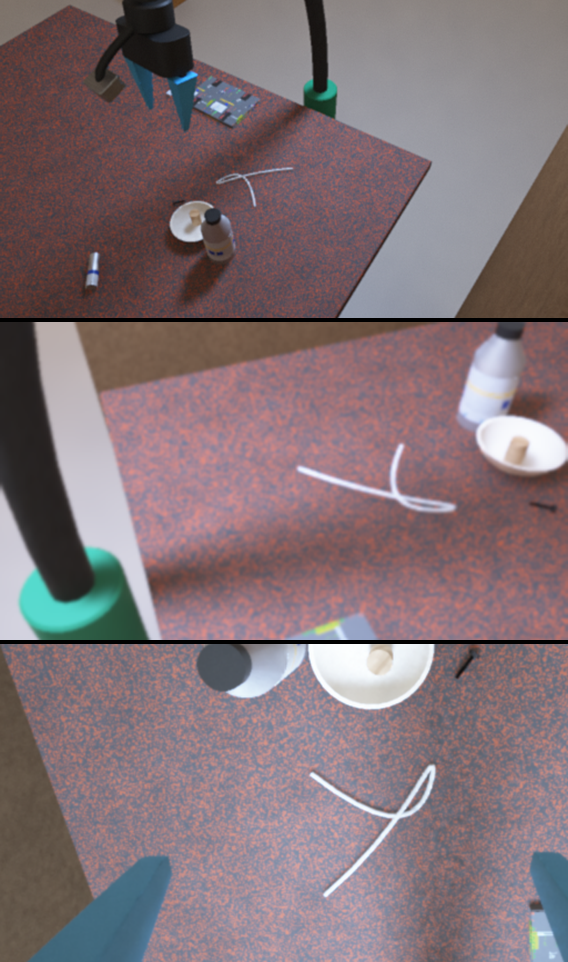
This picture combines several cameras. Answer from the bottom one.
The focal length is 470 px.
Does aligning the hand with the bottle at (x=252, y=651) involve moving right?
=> no
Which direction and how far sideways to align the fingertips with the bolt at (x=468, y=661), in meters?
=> 0.100m right
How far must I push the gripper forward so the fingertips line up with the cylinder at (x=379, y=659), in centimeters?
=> 26.0cm
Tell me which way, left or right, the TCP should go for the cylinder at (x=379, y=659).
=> right
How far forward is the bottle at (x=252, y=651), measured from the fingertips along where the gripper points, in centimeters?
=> 19.7cm
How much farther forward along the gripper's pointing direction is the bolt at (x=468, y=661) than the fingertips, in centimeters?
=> 28.4cm
